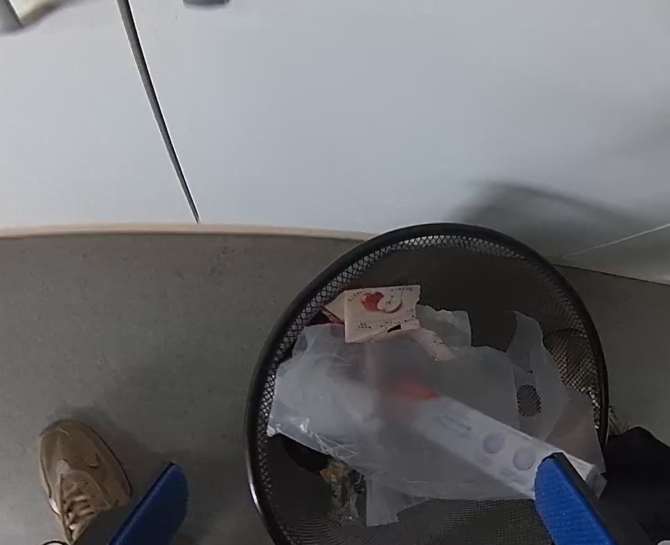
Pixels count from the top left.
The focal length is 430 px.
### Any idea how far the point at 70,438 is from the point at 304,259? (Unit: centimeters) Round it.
32 cm

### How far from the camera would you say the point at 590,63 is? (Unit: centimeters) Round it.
12 cm

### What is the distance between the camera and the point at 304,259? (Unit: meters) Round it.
0.47 m

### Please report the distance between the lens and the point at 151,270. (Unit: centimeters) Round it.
44 cm

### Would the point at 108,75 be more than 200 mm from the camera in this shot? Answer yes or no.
No

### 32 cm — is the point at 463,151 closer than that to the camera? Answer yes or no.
Yes

